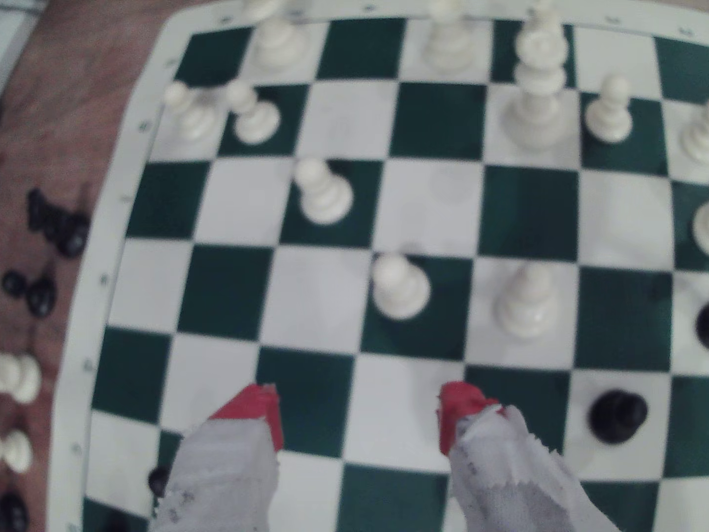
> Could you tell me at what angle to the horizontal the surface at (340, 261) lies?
0°
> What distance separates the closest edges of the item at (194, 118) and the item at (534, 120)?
12.4 centimetres
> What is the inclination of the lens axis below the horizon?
67°
